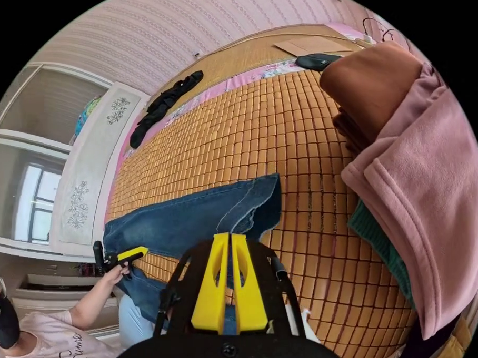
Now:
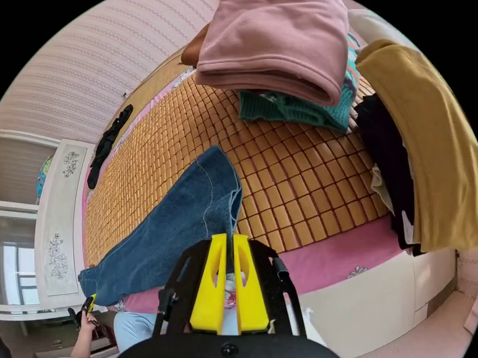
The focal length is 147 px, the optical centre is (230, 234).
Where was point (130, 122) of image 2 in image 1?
[196, 94]
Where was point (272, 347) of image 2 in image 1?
on the gripper
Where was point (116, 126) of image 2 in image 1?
[178, 90]
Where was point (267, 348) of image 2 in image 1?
on the gripper
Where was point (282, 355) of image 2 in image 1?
on the gripper
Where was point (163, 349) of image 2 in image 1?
on the gripper
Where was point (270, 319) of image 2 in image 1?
on the gripper
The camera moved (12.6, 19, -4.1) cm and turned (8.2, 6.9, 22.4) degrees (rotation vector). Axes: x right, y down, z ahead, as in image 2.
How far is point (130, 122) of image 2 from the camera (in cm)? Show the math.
Match in image 1: (196, 94)
Lens distortion: too large to triangulate
Estimated depth ≈ 62.5 cm
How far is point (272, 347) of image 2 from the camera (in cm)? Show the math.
Match in image 1: it moves with the camera, so can't triangulate
Estimated depth ≈ 4.3 cm
